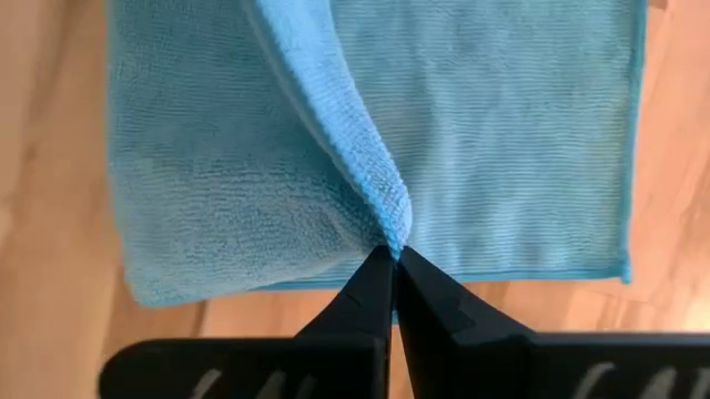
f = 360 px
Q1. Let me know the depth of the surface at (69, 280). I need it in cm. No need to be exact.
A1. It's about 17 cm away.

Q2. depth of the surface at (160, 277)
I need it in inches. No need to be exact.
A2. 6 in.

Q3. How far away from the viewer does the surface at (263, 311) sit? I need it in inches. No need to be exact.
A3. Depth: 7 in.

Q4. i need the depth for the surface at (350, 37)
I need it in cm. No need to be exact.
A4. 16 cm or so.

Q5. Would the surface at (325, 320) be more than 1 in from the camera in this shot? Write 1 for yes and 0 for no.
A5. 1

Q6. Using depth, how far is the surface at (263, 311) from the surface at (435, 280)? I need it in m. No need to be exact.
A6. Estimated: 0.12 m.

